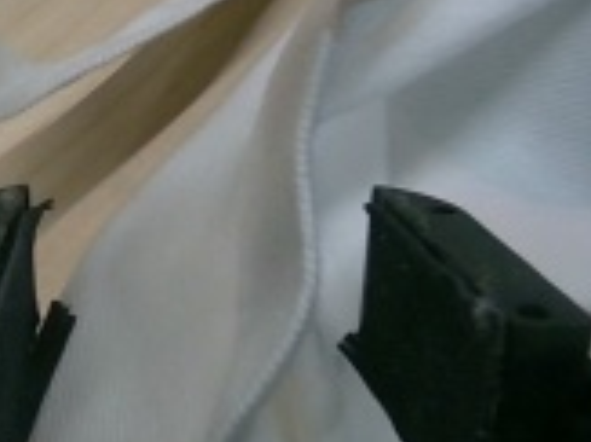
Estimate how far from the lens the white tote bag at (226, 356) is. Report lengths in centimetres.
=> About 13 cm.
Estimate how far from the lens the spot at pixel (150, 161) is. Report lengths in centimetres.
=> About 17 cm.
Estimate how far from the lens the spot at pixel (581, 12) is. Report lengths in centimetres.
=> About 18 cm.
